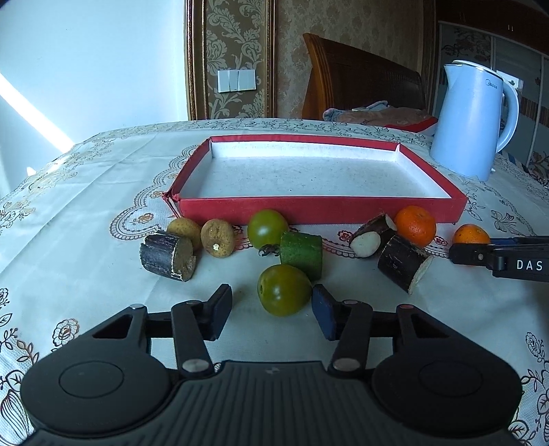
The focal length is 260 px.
If a robot asked for the item further left, in the camera's view, chose wrongly, which did it take, the white electric kettle at (467, 141) or the green tomato at (284, 288)?
the white electric kettle
Would the white electric kettle at (467, 141) need a longer hook than the green tomato at (284, 288) to pull it in to the camera?
yes
If a torch held at the camera lights two identical objects, which ends up lit more strongly, the green tomato at (284, 288) or the white electric kettle at (467, 141)?
the green tomato
Suppose each object is pasted where the other one was. Is the green tomato at (284, 288) now to the left or right of the white electric kettle at (467, 141)?
right
